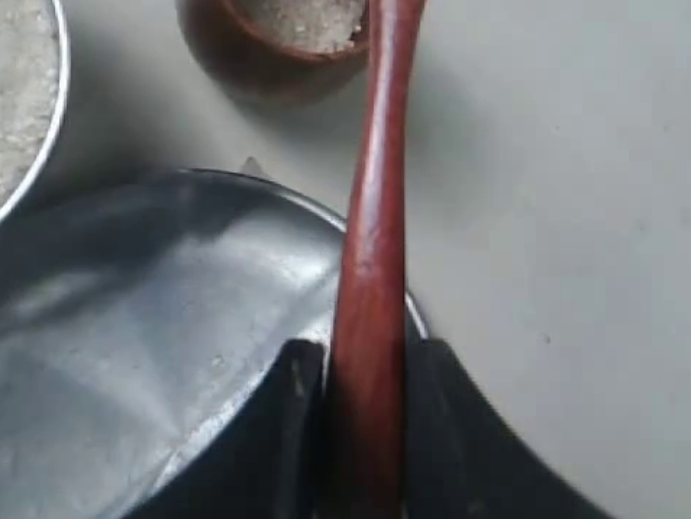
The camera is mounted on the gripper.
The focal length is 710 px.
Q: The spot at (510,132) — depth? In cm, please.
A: 31.4 cm
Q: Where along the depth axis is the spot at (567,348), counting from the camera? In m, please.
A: 0.324 m
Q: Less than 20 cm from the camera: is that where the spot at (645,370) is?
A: Nope
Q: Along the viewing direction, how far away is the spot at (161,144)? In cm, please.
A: 27.0 cm
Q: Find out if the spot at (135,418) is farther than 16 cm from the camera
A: Yep
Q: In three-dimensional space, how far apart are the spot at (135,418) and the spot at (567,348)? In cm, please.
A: 18.5 cm
